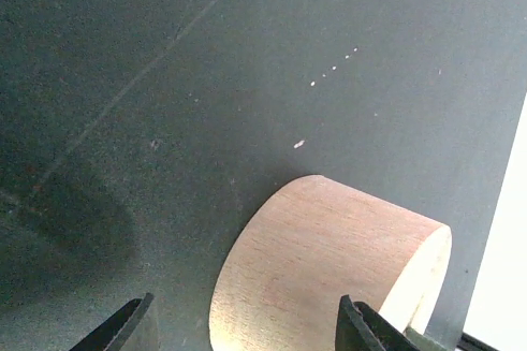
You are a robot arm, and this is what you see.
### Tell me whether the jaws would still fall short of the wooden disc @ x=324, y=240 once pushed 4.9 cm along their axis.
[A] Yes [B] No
B

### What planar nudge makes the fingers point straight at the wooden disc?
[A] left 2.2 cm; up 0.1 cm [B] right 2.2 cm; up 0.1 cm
B

